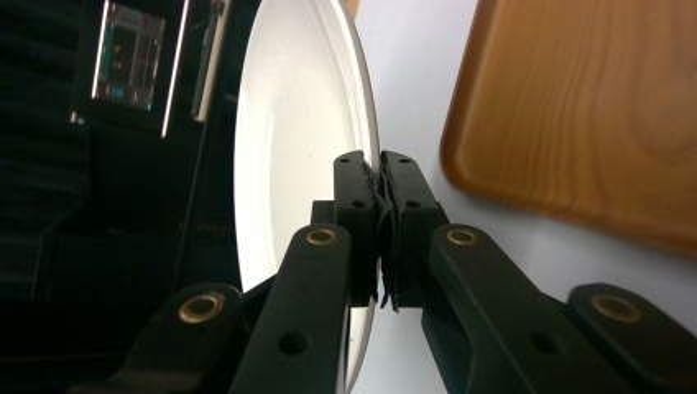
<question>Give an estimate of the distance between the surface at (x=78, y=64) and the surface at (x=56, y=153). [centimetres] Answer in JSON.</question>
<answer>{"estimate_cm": 56.8}</answer>
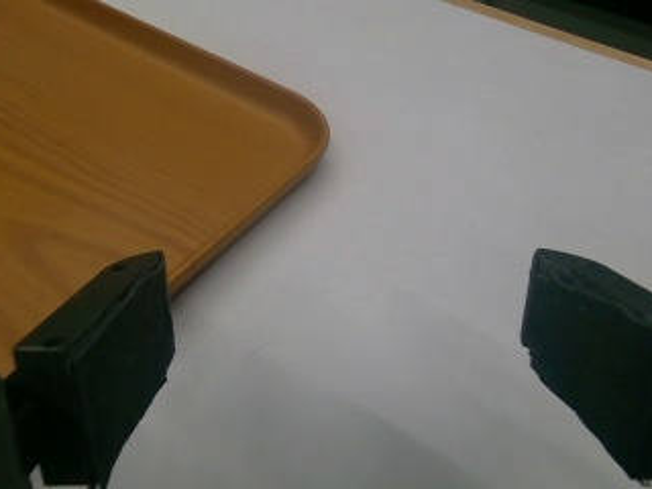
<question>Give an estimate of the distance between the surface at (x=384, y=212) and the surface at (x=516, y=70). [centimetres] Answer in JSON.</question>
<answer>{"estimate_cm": 18.2}</answer>
